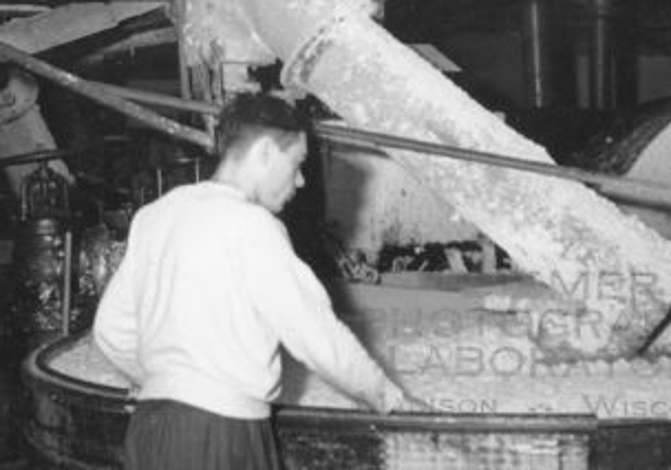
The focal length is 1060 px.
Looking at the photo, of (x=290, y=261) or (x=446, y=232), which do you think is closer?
(x=290, y=261)

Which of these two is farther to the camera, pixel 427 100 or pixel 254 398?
pixel 427 100

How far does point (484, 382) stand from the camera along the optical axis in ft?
12.0

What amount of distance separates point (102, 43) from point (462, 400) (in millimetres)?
4392

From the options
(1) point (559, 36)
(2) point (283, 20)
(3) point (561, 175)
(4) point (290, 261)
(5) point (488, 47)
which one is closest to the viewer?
(4) point (290, 261)

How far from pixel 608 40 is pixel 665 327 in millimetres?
4661

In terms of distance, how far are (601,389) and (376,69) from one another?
1.33 metres

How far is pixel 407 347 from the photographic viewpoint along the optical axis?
169 inches

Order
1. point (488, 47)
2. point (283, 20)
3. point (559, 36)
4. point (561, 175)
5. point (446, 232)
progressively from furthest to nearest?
point (488, 47) → point (559, 36) → point (446, 232) → point (283, 20) → point (561, 175)

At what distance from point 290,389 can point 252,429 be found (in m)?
1.03

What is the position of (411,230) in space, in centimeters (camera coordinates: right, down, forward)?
(44, -3, 608)

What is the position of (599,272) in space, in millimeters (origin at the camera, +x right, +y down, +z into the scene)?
(854, 122, 3375)

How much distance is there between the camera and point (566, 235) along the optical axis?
3.41 metres

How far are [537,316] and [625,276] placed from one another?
41 centimetres

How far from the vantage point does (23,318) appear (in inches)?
245

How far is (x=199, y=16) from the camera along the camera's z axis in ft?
12.9

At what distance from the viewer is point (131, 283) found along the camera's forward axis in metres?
2.96

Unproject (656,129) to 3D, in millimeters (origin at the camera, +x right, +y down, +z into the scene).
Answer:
(1646, -543, 5315)

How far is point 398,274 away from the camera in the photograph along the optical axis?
6.01 m

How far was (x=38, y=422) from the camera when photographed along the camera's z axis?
12.4 feet

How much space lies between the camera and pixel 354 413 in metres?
3.03

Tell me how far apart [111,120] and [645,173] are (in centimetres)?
586

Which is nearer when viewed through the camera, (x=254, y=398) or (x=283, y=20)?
(x=254, y=398)
